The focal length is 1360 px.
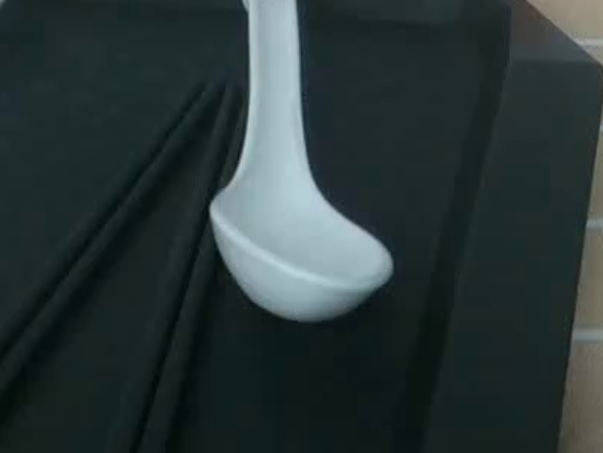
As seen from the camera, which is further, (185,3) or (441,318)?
(185,3)

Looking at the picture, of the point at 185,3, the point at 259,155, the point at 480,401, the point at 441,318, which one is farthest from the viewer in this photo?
the point at 185,3

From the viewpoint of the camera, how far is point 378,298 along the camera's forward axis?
322mm

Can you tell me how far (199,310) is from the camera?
326 millimetres

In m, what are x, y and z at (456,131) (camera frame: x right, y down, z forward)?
(0.041, -0.025, 0.364)

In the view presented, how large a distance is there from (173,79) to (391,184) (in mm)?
79

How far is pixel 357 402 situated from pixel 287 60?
0.113 metres

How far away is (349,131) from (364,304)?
64 mm

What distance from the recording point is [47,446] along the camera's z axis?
304 mm

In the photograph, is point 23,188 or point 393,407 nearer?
point 393,407

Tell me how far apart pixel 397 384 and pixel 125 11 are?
0.171m

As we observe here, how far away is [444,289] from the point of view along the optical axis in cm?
31.3

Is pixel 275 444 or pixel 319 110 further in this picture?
pixel 319 110

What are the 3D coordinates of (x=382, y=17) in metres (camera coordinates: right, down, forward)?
(0.024, -0.061, 0.403)

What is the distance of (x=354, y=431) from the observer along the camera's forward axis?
294 mm

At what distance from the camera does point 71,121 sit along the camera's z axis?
38.6 centimetres

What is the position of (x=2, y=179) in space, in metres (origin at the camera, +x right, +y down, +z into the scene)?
(-0.076, -0.012, 0.370)

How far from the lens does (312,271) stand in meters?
0.297

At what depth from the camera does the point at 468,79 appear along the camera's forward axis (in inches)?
14.95

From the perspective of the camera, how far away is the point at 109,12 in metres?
0.421

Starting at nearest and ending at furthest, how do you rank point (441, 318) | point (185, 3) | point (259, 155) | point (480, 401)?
point (480, 401), point (441, 318), point (259, 155), point (185, 3)

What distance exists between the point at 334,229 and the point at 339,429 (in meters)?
0.051

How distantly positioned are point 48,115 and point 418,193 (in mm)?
107
